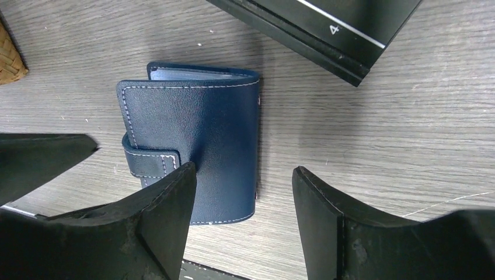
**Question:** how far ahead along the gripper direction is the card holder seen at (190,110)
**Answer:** 17 millimetres.

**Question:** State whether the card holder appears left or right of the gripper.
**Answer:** Left.

